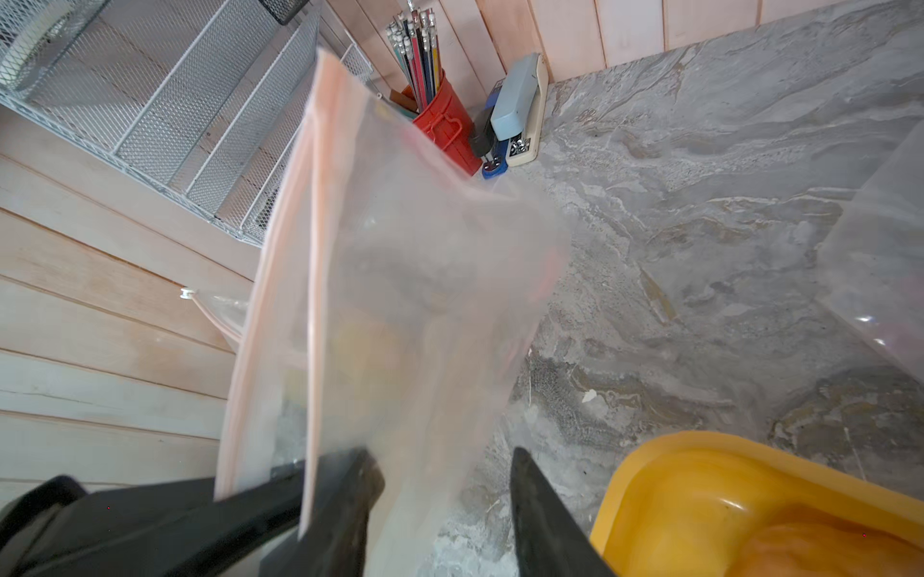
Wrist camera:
Should the hand be moved left or right to match up with the yellow tray at (700, 487)? Answer: right
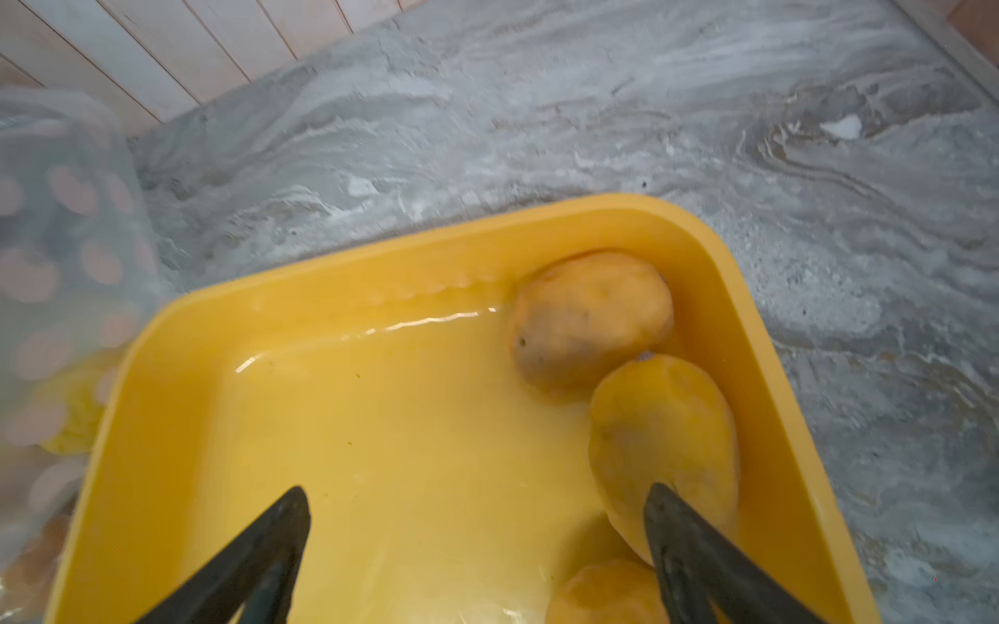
Should the hand be moved left or right to match up with the yellow tray at (328, 373)? Answer: left
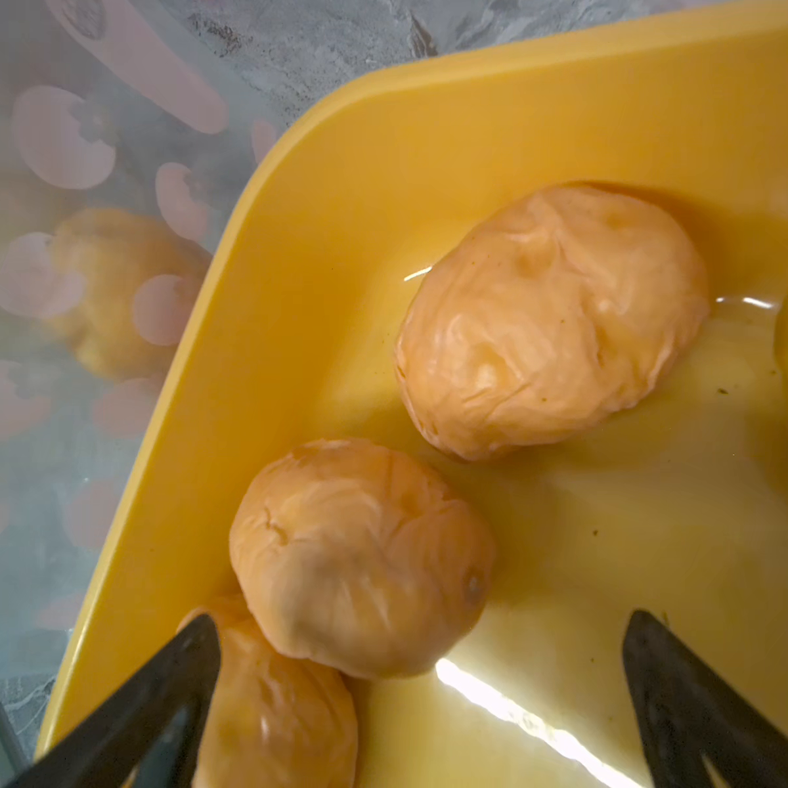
Should the hand be moved left or right to match up with the big tan-yellow potato at (281, 726)? Answer: left
